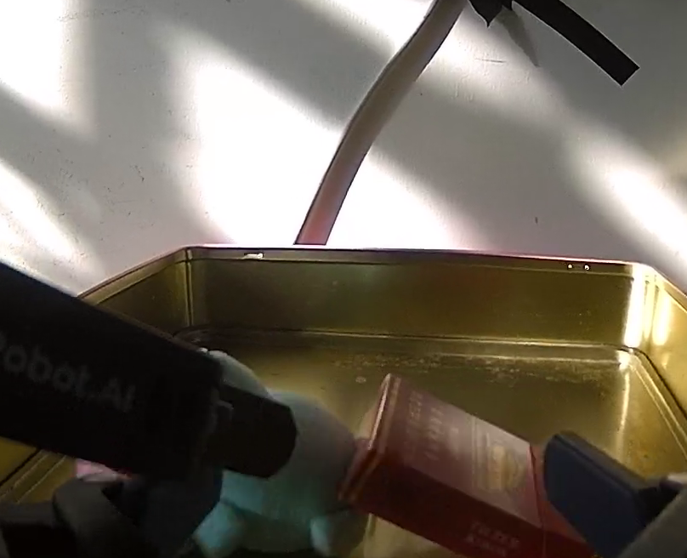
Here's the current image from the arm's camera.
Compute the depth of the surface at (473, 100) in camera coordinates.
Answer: 391 millimeters
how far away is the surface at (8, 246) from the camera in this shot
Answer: 467 millimeters
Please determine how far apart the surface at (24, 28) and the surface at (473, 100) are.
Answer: 336 millimeters
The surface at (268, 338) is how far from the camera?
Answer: 417 millimeters
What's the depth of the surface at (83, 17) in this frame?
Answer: 404 millimeters
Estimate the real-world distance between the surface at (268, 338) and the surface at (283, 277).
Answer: 43 millimeters
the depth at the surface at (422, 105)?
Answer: 396 millimeters
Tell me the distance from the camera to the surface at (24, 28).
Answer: 411 millimeters
